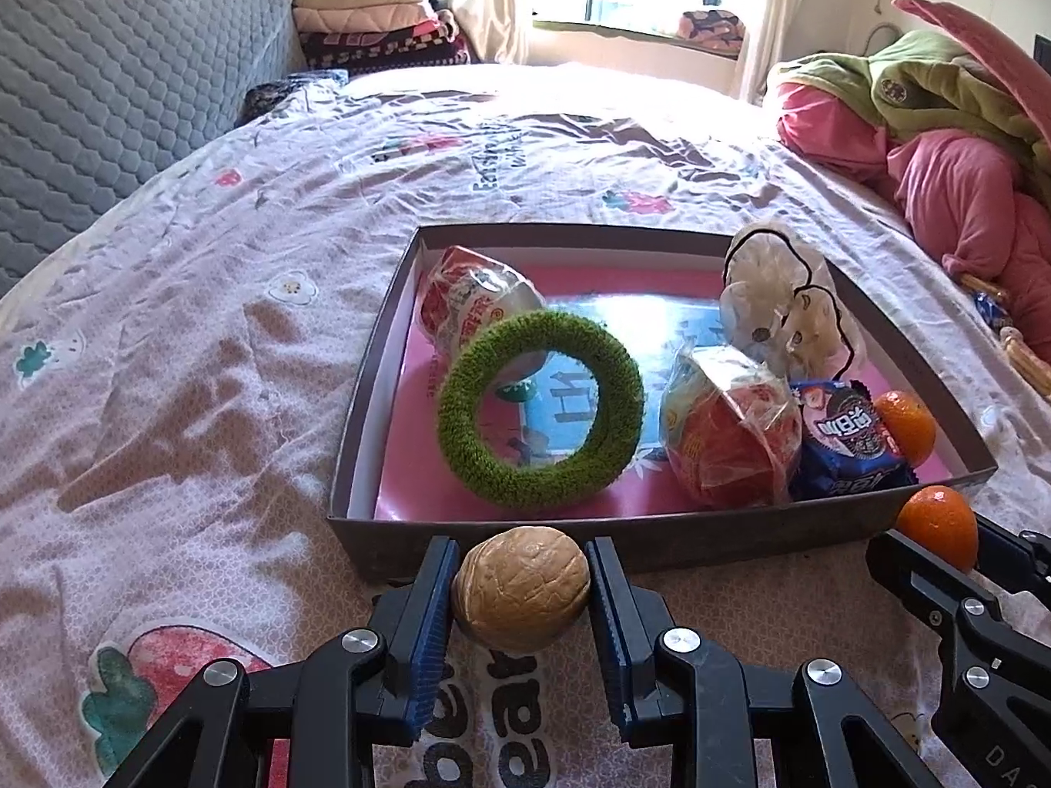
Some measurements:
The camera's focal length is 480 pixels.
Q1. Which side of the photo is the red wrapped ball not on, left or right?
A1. left

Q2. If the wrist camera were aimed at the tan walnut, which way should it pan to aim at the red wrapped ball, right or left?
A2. right

